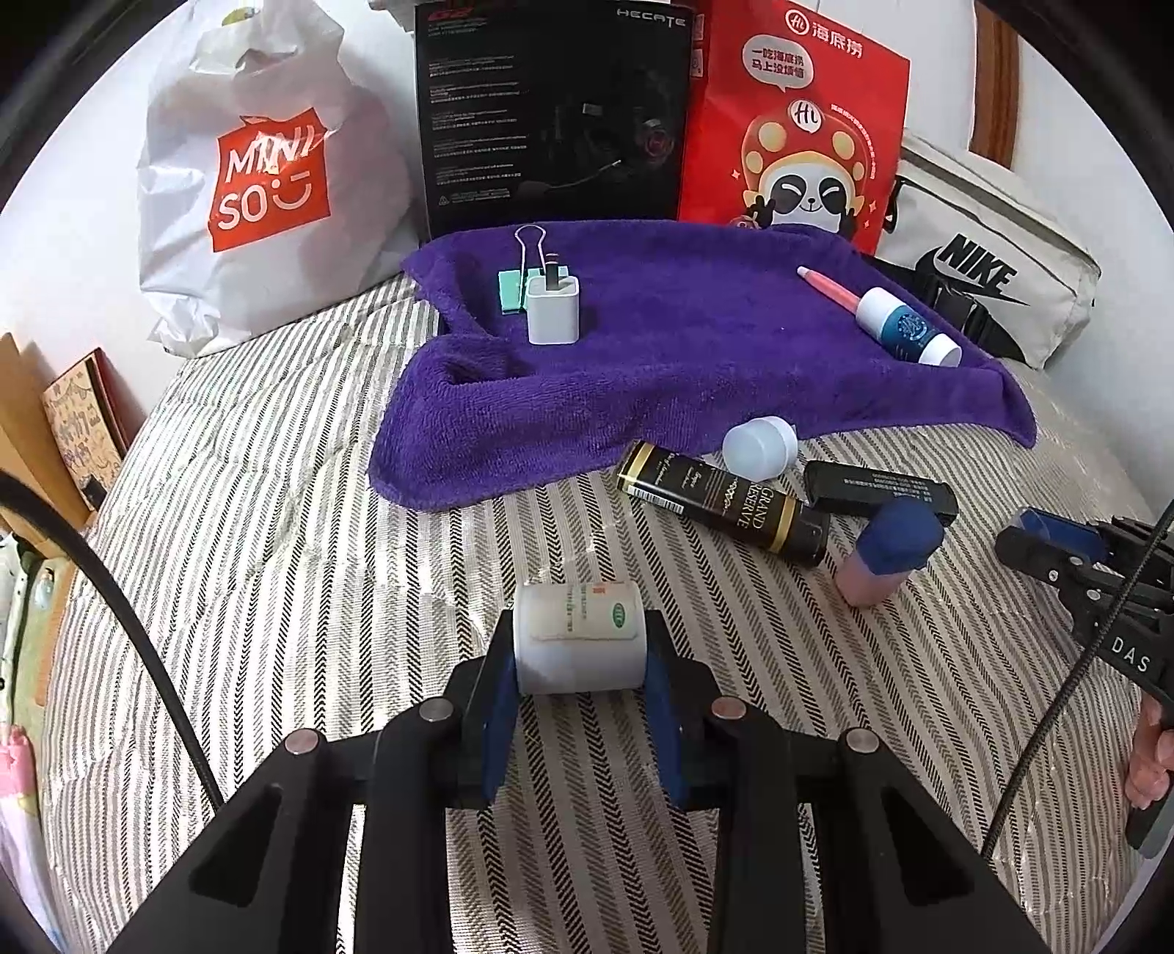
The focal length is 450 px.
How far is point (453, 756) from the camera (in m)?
0.069
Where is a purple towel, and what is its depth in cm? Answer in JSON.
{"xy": [703, 332], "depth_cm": 23.1}
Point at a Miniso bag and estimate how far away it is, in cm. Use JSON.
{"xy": [299, 177], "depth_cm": 17.3}
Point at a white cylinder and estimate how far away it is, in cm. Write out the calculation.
Location: (580, 637)
Opposite edges: (513, 640), (645, 636)
Span in pixels = √((645 - 513)² + (640 - 636)²) = 132 px
Real span ≈ 3.0 cm
Depth = focal length · real span / span in pixels = 450 · 3.0 / 132 = 10.2 cm
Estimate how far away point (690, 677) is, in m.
0.089
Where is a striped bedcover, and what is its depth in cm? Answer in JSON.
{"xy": [291, 601], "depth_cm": 13.0}
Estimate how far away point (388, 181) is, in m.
0.239
